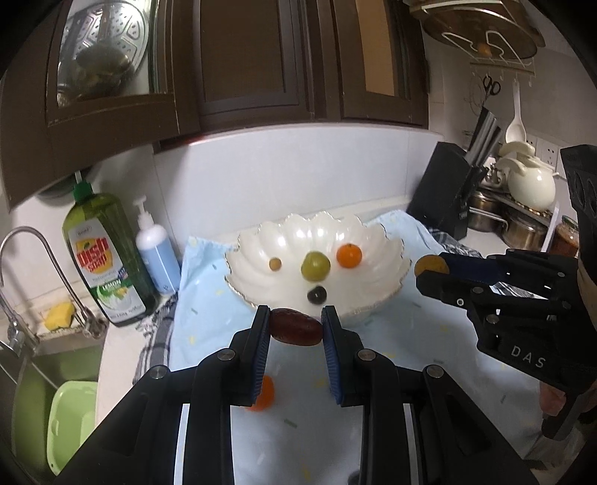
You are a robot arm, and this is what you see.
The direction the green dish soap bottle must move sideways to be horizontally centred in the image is right.
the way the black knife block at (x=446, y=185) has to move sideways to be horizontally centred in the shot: left.
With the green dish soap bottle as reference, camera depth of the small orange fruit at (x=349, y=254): farther.
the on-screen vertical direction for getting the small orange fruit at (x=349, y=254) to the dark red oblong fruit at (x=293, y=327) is down
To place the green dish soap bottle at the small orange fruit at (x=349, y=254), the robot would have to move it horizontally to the right in the image.
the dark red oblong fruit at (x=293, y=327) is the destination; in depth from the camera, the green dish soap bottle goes closer
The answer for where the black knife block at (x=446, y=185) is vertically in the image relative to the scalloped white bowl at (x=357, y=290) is up.
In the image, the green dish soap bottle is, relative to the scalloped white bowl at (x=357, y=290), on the left.
